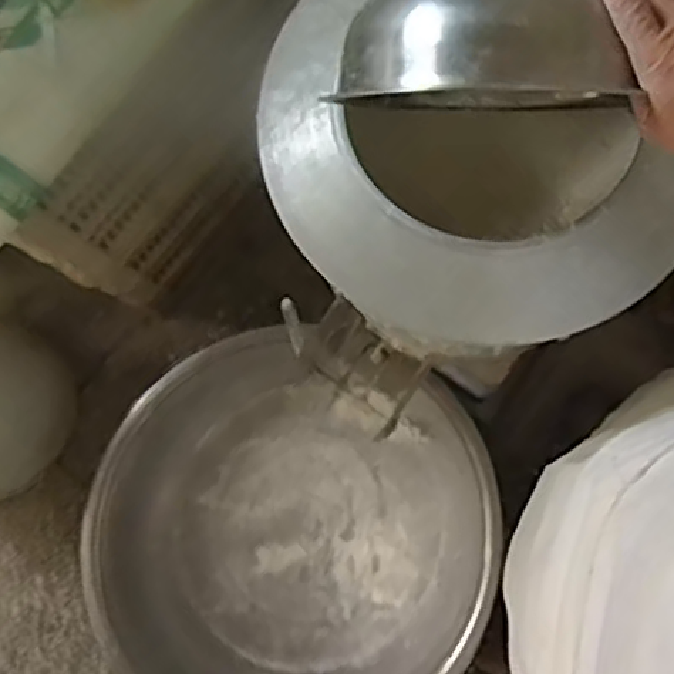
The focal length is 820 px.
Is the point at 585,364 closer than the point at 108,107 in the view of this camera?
No

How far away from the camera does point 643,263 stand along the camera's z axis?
0.572 m

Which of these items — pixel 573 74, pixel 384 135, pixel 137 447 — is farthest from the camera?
pixel 137 447

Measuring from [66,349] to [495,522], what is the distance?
765mm

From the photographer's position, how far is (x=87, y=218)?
0.994 m

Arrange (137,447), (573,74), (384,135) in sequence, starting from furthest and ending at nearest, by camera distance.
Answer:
(137,447)
(384,135)
(573,74)

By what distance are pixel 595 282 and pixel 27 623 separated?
1.116 metres

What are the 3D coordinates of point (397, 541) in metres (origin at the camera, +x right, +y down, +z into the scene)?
(0.096, 0.308, 1.287)

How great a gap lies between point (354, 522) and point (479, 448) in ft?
0.918

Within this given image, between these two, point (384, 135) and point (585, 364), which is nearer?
point (384, 135)

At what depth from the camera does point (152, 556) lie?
4.306 feet

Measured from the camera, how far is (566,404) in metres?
1.333

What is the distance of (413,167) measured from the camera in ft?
2.532

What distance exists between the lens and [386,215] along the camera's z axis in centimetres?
58.2

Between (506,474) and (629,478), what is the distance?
81.0 cm

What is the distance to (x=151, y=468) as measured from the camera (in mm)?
1257

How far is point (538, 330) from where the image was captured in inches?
22.78

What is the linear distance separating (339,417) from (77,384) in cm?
46.6

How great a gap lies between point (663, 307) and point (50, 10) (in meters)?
0.962

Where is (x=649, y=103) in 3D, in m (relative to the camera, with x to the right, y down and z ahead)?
(0.176, -0.131, 0.432)

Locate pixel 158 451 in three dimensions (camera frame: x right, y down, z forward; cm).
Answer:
(-25.7, 16.3, 125.6)

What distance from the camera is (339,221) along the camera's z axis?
0.595 m
